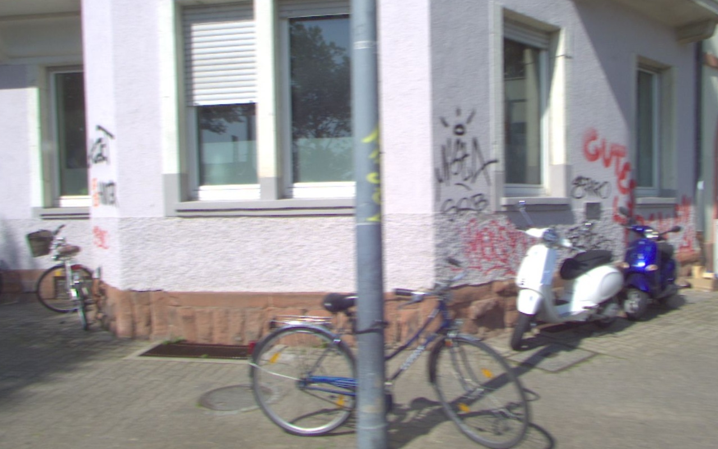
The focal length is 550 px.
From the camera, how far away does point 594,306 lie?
563cm

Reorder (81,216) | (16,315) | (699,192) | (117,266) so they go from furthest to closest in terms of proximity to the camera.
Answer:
(699,192), (81,216), (16,315), (117,266)

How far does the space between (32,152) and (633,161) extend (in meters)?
8.78

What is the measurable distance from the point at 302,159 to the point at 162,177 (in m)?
1.49

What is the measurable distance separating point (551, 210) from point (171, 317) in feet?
14.6

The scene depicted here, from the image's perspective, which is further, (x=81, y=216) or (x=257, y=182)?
(x=81, y=216)

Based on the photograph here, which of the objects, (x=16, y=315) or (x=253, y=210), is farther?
(x=16, y=315)

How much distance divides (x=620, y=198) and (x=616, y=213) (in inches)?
10.1

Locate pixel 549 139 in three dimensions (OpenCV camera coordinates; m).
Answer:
(2.42, -1.04, 6.88)

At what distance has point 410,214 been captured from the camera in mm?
5419

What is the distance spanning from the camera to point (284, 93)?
5.81 metres

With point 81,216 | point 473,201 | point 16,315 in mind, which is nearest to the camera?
point 473,201

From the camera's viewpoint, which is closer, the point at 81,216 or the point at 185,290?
the point at 185,290

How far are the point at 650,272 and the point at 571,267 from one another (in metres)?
1.59

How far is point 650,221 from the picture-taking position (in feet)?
26.6

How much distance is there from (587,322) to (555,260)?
31.8 inches

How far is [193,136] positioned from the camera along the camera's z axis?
6.09 metres

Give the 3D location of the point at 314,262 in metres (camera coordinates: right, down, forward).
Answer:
(-0.45, 0.37, 5.61)

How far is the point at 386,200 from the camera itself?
10.3 ft

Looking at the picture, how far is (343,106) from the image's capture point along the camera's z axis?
11.1 m

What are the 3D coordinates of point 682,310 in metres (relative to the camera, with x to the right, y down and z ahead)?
(4.36, 1.11, 7.19)

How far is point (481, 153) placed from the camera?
5.73 meters

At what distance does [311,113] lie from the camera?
13753 mm
